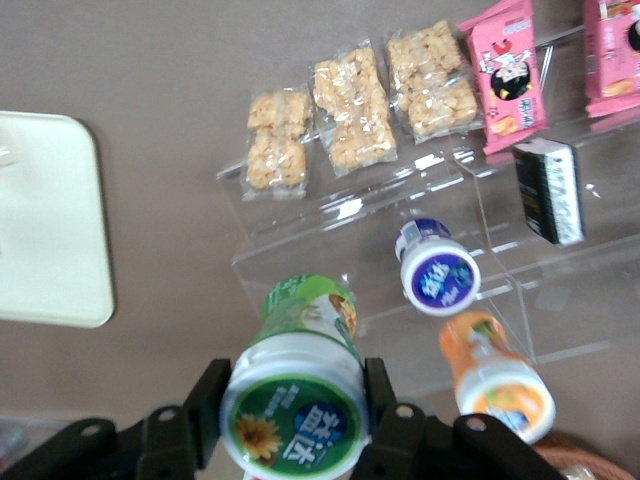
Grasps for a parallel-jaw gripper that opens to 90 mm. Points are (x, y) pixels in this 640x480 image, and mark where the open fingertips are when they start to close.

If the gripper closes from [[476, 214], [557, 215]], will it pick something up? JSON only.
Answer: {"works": false, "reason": "finger_hits_object"}

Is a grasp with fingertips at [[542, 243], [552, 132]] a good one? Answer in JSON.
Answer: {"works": true}

